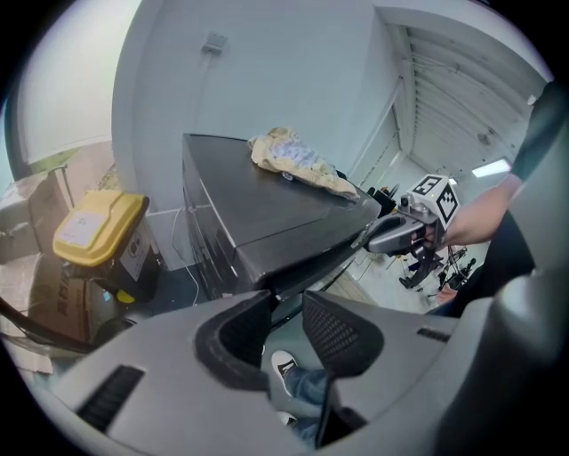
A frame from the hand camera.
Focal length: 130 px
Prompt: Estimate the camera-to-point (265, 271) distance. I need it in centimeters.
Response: About 11.2 cm.

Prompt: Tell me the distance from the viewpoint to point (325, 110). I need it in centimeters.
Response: About 82.0 cm.

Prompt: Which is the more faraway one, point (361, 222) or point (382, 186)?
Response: Point (382, 186).

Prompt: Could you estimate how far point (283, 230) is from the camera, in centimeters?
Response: About 14.0 cm.

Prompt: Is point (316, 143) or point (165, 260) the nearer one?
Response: Point (165, 260).

